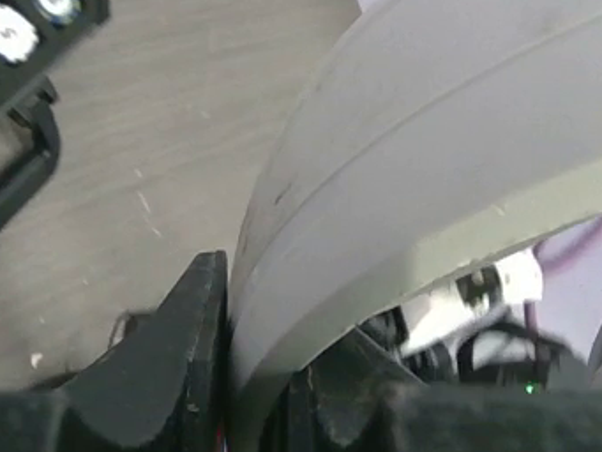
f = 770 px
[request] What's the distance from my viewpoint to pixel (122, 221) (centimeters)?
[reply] 60.3 centimeters
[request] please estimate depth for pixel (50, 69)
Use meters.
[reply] 0.528 meters
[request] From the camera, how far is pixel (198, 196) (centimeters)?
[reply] 66.1 centimeters
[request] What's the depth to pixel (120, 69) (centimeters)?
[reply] 63.1 centimeters
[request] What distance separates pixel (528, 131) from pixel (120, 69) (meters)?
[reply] 0.600 meters
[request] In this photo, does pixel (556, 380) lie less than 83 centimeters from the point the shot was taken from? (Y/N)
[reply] Y
